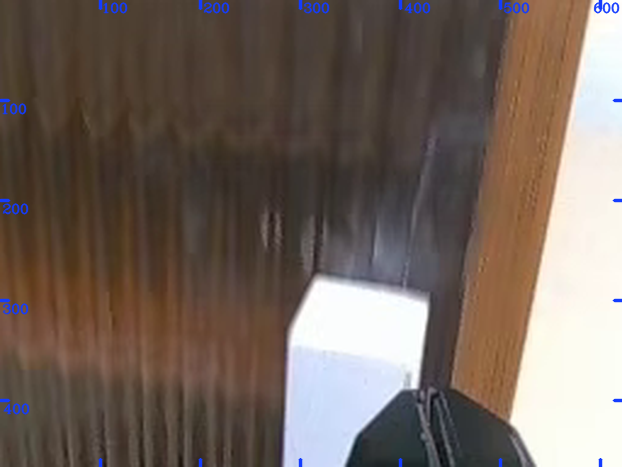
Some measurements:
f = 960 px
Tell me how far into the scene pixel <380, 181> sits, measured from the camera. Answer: 124 mm
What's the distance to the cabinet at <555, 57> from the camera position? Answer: 112 mm
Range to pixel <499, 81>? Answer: 113 mm
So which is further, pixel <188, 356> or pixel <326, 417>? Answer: Pixel <188, 356>
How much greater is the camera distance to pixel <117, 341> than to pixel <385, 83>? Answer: 24 mm
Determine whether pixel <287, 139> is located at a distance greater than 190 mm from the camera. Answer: No
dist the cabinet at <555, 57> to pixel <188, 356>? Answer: 65 mm
